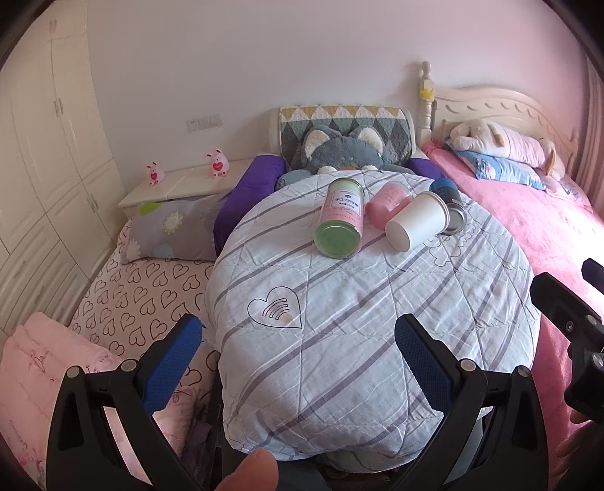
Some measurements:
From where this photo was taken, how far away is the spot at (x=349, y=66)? About 94.1cm
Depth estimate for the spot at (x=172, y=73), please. About 98.6cm
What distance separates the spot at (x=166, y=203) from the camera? About 111.3cm
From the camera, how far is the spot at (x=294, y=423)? About 19.1cm
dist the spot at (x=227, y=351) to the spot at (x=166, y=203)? About 113.1cm
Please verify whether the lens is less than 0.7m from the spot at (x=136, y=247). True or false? False
